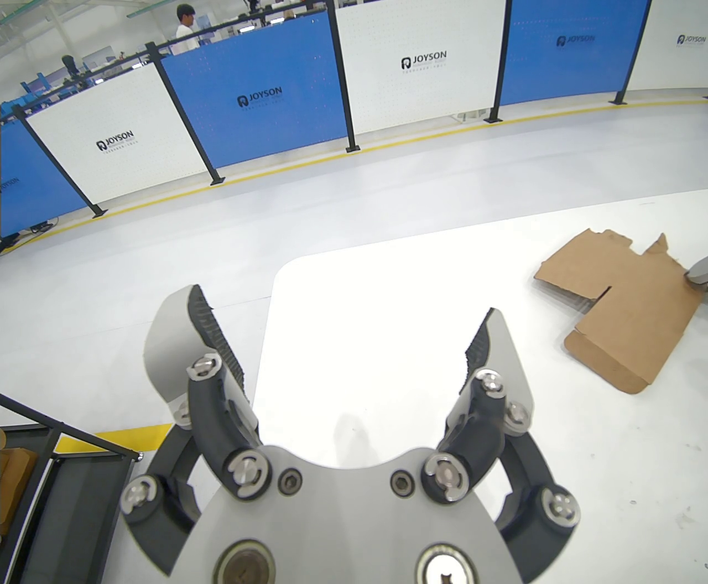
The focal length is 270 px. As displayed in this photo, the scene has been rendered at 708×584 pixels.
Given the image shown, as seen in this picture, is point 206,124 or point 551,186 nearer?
point 551,186

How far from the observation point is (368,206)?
1.777 meters

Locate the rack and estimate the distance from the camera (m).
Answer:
(67, 486), 0.799 m

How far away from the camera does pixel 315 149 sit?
2.603 m

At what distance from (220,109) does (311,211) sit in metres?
1.314

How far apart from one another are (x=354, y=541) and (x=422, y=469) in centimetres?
2.1

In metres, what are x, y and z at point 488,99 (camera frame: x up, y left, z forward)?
(1.807, -1.305, 2.291)

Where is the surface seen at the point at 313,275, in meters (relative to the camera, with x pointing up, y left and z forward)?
(0.036, 0.048, 0.415)

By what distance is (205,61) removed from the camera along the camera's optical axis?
191.5cm

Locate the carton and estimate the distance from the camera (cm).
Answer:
(625, 310), 24.6 cm

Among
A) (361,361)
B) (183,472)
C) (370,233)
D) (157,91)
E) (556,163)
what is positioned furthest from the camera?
(157,91)

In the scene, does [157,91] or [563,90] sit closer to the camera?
[157,91]

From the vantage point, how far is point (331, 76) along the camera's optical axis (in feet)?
6.911

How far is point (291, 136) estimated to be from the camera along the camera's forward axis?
2.389 metres

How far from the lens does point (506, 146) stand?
2020 mm

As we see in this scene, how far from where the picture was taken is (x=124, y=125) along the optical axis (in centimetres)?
208.1

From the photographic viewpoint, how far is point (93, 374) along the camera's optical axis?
1208 mm

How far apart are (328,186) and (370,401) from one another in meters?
2.054

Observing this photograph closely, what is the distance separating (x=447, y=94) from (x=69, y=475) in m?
3.368
